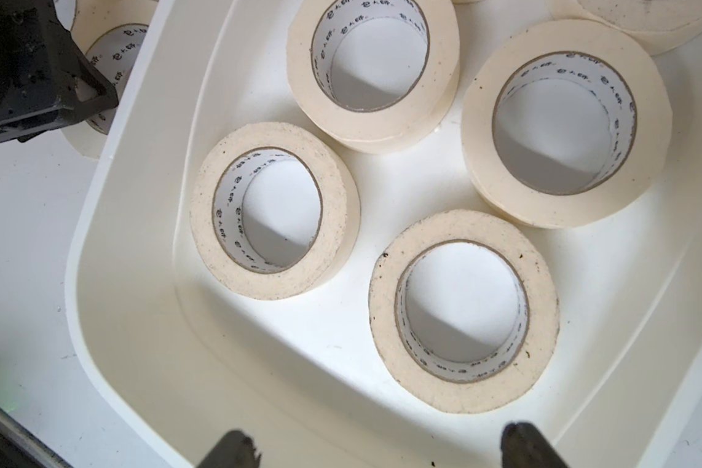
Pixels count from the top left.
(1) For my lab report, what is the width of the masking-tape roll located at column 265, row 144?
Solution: I'd put it at 0.119 m.
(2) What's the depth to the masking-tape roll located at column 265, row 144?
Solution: Close to 0.282 m.
